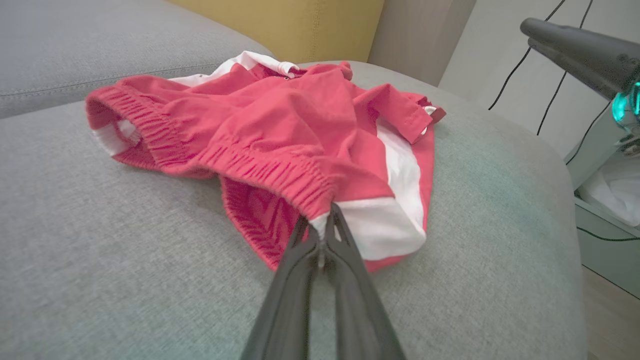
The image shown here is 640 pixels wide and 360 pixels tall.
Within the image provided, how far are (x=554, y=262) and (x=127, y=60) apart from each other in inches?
24.32

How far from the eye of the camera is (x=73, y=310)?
95 mm

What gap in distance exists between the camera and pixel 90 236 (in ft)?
0.389

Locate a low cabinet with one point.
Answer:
(605,200)

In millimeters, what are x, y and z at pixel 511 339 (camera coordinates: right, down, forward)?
(111, 87, 136)

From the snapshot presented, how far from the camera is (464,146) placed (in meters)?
0.287

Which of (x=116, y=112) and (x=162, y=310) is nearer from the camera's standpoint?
(x=162, y=310)

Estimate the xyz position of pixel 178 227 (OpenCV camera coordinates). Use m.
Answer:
(-0.077, 0.020, 0.132)

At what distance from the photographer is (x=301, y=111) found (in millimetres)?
154

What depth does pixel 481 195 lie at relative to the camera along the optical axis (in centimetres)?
22.4

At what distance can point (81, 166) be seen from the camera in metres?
0.152

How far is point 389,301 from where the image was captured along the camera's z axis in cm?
13.0

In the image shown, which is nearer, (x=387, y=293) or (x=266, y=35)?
(x=387, y=293)

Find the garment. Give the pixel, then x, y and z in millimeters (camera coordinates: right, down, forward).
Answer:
(280, 129), at (-22, -34, 135)

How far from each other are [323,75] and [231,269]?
0.568ft

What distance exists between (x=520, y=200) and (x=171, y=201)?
1.011ft

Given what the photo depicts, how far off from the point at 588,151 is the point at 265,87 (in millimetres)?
966

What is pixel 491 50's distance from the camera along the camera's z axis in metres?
0.814

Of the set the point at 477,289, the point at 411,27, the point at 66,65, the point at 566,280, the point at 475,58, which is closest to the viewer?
the point at 477,289
